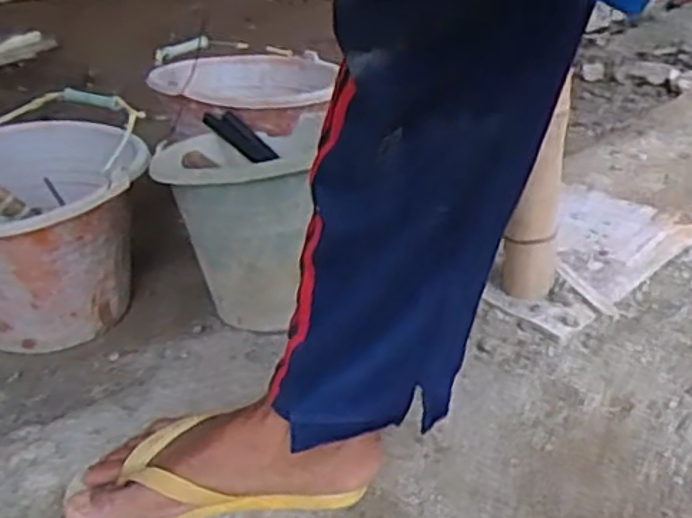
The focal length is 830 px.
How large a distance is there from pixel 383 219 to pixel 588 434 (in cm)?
37.2

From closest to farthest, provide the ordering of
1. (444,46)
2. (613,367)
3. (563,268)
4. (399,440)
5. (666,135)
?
1. (444,46)
2. (399,440)
3. (613,367)
4. (563,268)
5. (666,135)

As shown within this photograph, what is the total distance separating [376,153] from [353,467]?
0.900ft

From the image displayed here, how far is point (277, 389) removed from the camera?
2.031ft

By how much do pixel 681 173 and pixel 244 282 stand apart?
717 mm

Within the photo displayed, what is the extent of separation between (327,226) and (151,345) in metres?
0.446

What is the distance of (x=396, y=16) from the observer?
493mm

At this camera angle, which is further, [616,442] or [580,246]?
[580,246]

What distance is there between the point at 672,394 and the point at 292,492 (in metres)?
0.399

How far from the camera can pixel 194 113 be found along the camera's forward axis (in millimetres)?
1000

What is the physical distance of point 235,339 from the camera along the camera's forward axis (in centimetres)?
89.8

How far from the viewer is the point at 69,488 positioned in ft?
2.252

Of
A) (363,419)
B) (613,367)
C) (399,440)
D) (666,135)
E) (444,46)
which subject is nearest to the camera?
(444,46)

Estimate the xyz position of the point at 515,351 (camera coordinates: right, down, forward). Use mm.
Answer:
(177, 97, 880)

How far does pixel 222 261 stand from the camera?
867mm

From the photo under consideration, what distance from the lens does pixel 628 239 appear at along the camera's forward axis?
103.1cm

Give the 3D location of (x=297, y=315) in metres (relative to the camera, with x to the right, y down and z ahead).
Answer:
(-0.036, 0.042, 0.609)

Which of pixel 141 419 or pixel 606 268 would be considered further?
pixel 606 268

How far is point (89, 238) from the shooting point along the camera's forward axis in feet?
2.934

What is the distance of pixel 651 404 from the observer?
0.815 m

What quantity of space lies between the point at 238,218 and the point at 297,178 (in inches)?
2.80

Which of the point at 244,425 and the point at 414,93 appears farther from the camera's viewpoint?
the point at 244,425

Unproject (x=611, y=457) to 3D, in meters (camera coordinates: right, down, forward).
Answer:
(0.238, 0.178, 0.756)
